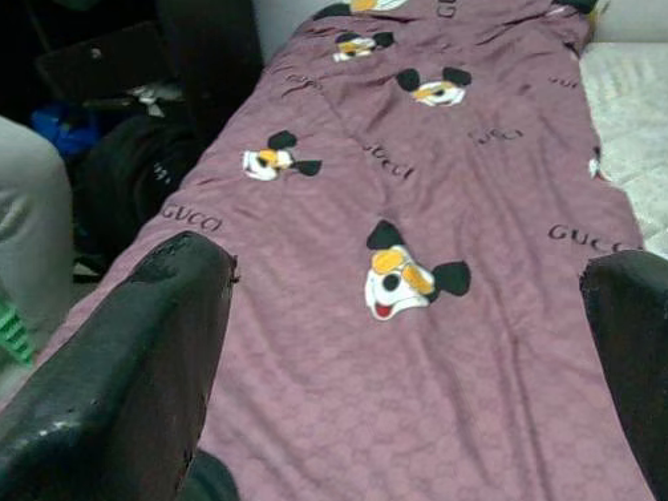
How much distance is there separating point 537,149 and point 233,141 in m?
0.46

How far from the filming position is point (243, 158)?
2.701 ft

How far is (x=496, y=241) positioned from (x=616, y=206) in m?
0.16

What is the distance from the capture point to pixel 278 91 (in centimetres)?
97.0

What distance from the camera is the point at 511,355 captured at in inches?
18.88

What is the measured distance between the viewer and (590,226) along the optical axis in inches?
23.38

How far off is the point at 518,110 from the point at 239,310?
0.54 meters

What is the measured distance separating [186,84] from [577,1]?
769 millimetres

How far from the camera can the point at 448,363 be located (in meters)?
0.48

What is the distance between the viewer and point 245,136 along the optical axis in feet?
2.86

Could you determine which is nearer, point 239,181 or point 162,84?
point 239,181

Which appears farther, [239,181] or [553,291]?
[239,181]

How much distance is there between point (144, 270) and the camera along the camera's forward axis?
8.3 cm

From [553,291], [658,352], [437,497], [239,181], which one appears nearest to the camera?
[658,352]

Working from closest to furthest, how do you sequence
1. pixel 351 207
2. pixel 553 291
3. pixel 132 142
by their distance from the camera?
pixel 553 291, pixel 351 207, pixel 132 142

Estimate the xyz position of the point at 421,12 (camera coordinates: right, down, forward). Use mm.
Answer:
(180, -487, 1093)

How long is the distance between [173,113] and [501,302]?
815mm

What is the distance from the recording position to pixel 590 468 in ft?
1.28

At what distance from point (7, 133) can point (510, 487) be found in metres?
0.82

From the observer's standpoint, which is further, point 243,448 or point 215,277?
point 243,448

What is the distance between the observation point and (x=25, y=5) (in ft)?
3.45

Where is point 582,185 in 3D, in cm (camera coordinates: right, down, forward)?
(31.1, -8.1, 66.1)

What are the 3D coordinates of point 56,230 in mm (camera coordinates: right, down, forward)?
(-448, -33, 906)
